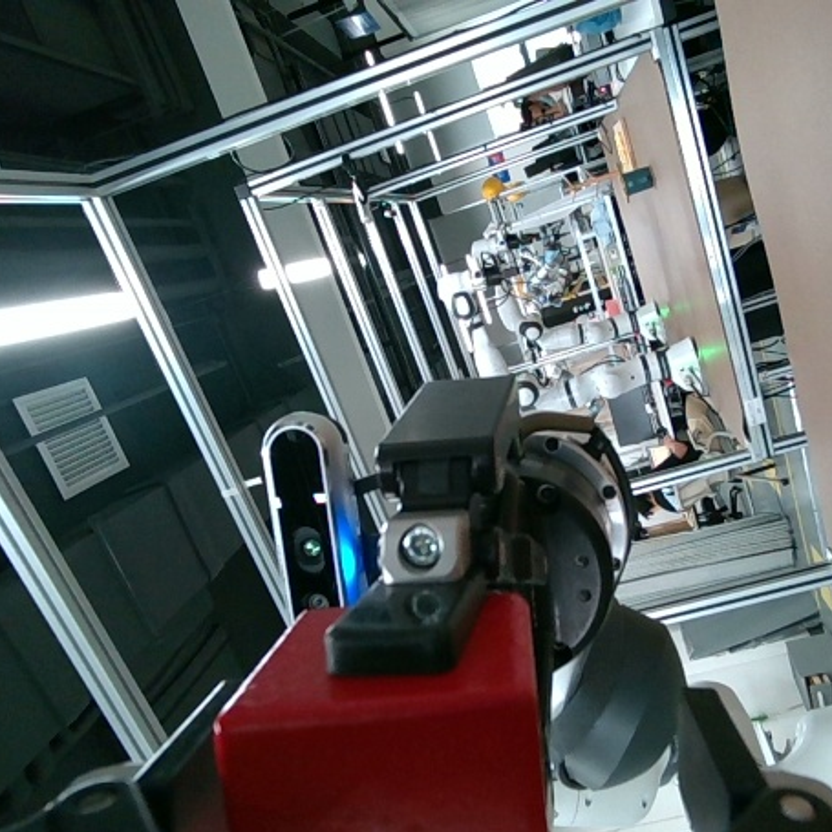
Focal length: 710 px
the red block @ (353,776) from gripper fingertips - 0.063m
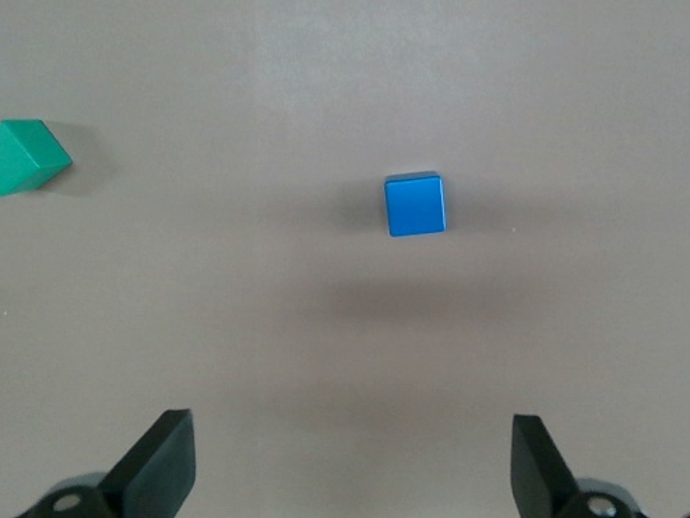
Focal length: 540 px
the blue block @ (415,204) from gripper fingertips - 0.323m
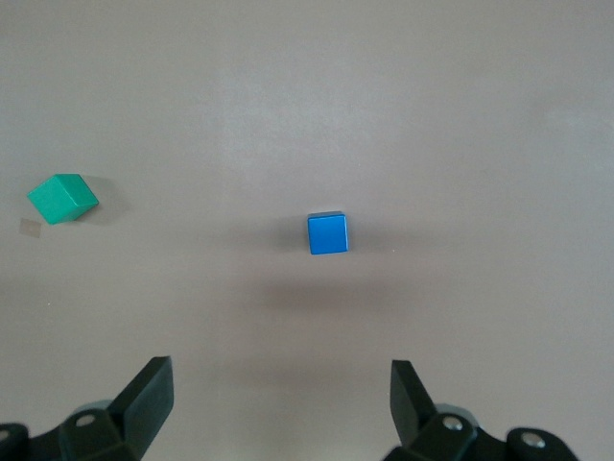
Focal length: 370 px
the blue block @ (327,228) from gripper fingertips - 0.332m
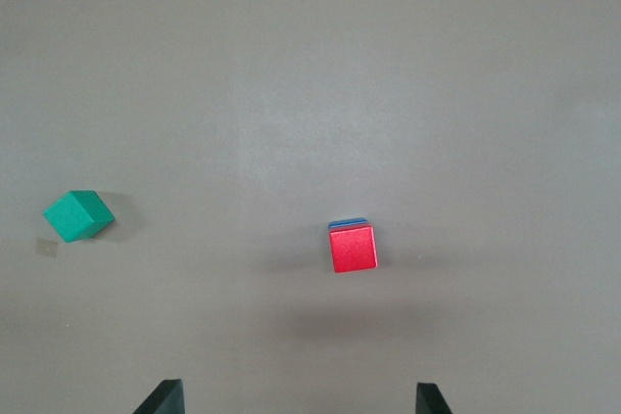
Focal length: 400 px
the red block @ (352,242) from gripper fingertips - 0.306m
